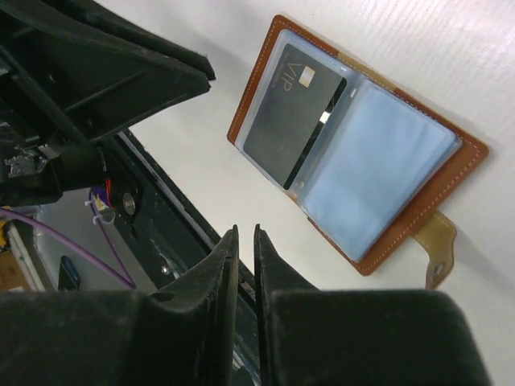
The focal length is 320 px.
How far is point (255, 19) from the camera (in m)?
0.23
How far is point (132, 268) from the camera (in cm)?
46.3
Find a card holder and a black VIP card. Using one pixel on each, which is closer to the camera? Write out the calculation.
Card holder: at (447, 154), depth ≈ 15.8 cm
Black VIP card: at (304, 90), depth ≈ 20.5 cm
Depths: 15.8 < 20.5
Answer: card holder
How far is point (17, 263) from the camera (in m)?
2.11
